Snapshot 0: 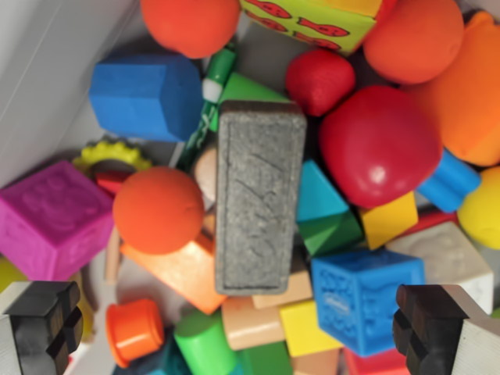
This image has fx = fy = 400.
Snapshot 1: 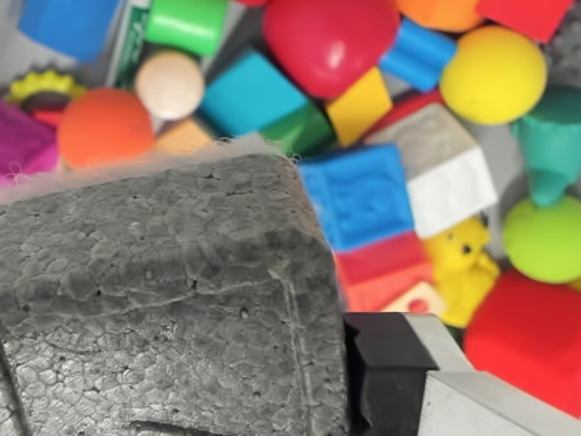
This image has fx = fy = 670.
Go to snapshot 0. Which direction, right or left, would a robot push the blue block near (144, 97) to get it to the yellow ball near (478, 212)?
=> right
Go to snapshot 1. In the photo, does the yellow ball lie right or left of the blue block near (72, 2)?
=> right
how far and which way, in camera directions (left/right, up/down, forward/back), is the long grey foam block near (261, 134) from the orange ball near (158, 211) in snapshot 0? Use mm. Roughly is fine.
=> right: 61 mm; up: 44 mm; back: 14 mm
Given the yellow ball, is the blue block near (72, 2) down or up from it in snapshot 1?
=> up
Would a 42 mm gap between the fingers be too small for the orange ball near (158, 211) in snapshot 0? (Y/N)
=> Y
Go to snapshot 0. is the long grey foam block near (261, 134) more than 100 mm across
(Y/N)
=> N
